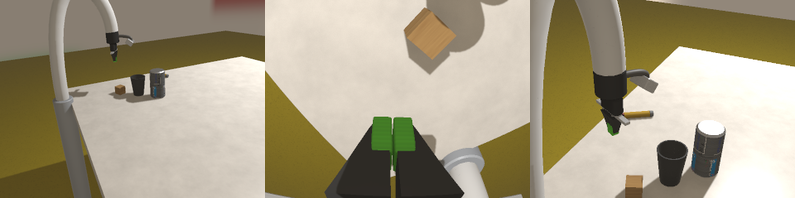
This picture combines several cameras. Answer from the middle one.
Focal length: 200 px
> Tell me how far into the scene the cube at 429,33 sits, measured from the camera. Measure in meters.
I'd say 0.181 meters.
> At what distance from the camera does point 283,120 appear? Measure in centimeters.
The camera is 103.1 centimeters from point 283,120.
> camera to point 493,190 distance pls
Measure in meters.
Its depth is about 1.664 meters.
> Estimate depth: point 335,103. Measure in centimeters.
The depth is 26.2 centimeters.
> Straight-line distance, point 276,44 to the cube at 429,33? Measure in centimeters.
It comes to 18.4 centimeters.
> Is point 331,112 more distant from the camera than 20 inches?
Nope
